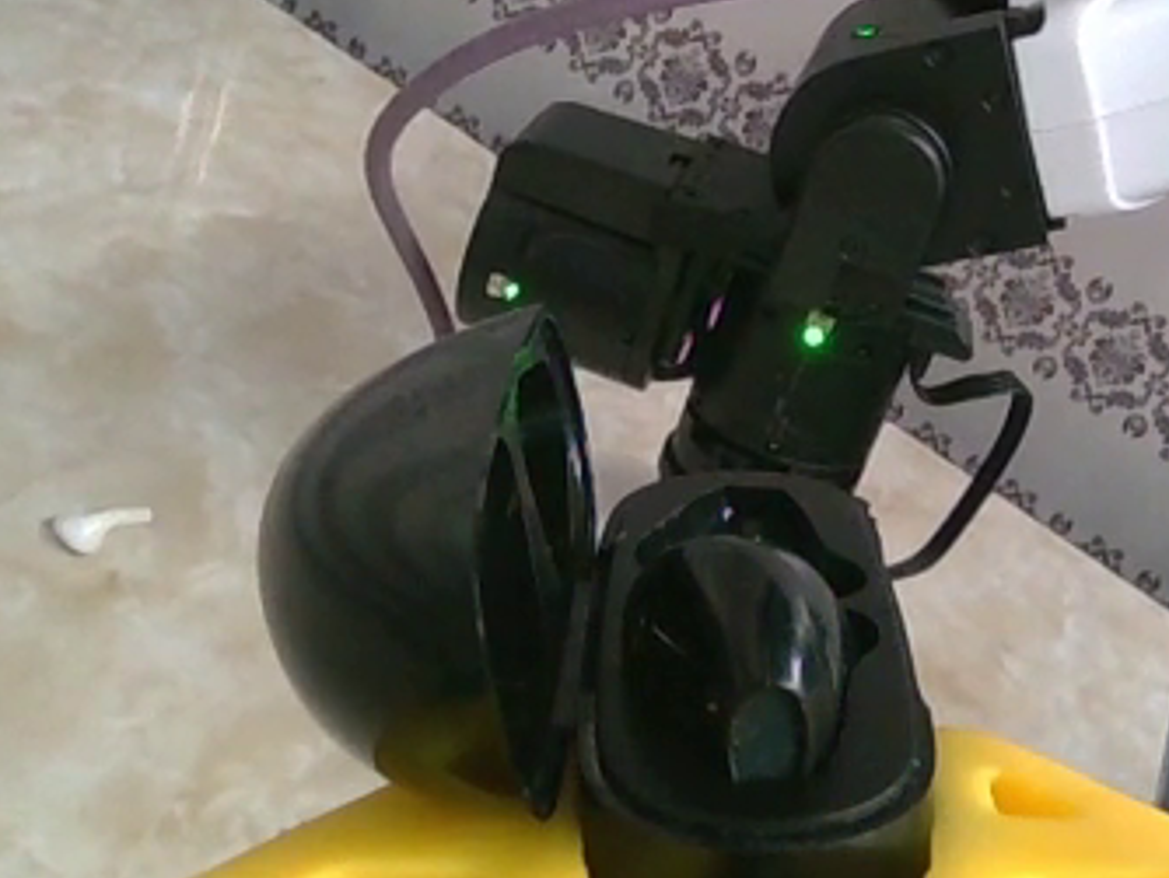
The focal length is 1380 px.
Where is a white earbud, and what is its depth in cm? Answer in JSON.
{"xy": [96, 529], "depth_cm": 45.5}
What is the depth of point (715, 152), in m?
0.389
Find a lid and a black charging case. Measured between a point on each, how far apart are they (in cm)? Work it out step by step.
Lid: at (439, 561), depth: about 7.1 cm
Black charging case: at (729, 687), depth: about 7.3 cm
Difference across the image: about 1.7 cm
Depth difference = 7.3 - 7.1 = 0.2 cm
Straight-line distance = sqrt(difference across the image^2 + depth difference^2) = sqrt(1.7^2 + 0.2^2) = 1.7 cm
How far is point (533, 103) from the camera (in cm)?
86.4
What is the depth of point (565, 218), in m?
0.375
